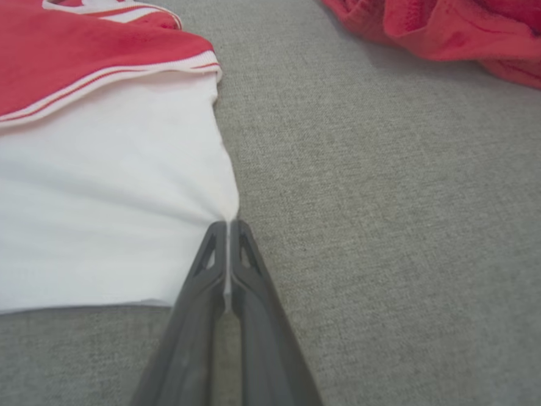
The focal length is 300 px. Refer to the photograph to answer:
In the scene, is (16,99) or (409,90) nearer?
(16,99)

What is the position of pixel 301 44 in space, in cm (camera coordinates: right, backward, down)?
(1.8, -18.2, -9.2)

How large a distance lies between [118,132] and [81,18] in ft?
0.260

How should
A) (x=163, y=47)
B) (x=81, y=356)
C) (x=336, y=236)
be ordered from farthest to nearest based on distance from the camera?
(x=163, y=47) > (x=336, y=236) > (x=81, y=356)

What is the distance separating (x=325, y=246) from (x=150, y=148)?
84 mm

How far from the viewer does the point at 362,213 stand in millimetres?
119

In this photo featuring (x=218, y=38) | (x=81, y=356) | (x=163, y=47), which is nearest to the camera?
(x=81, y=356)

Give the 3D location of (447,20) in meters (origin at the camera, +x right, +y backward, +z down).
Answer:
(0.081, -0.148, -0.084)

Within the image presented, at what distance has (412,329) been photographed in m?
0.098

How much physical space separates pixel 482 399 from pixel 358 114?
119 millimetres

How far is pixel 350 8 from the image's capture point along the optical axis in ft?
0.616

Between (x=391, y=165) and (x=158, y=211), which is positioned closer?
(x=158, y=211)

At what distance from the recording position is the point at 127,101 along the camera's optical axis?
13.9cm

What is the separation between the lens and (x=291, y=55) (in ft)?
0.570

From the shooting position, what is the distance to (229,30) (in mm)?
189

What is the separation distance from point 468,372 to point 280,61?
161 mm

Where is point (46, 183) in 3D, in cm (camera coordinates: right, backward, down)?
(-9.2, -11.3, -0.8)

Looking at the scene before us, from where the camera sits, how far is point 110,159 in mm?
121

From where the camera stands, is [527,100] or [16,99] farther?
[527,100]

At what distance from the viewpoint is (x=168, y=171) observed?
0.397 ft

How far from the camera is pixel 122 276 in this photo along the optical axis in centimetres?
10.1

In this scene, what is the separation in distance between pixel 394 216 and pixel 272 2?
183 millimetres
